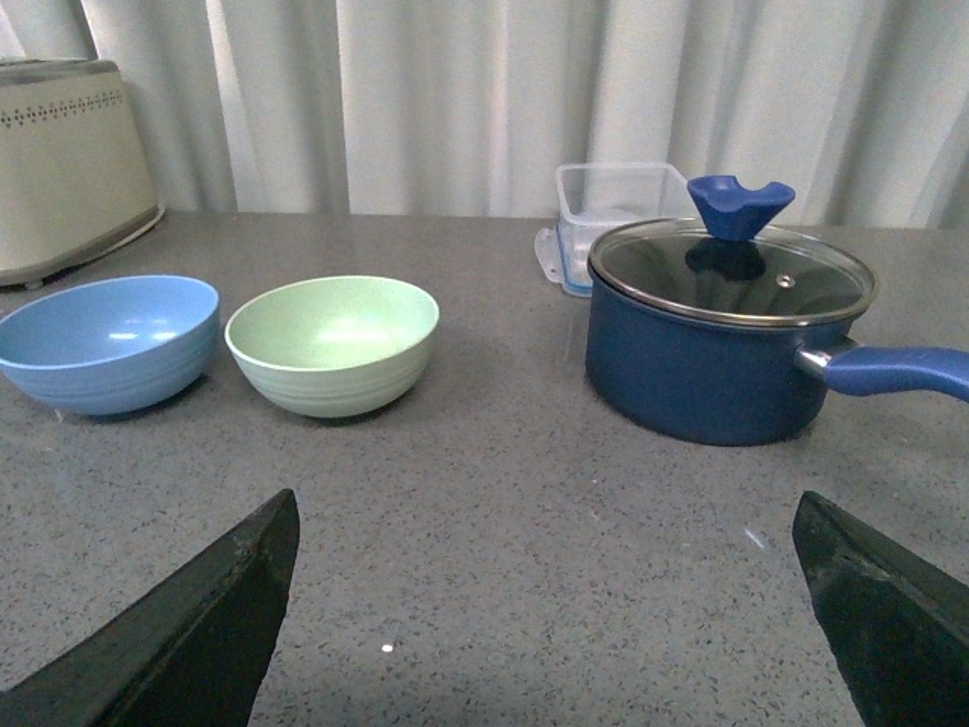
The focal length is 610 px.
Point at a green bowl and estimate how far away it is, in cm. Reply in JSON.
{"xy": [327, 347], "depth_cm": 44.8}
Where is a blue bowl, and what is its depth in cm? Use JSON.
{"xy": [115, 341], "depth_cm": 45.0}
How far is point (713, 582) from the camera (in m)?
0.280
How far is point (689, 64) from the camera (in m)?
0.671
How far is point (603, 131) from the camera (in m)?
0.699
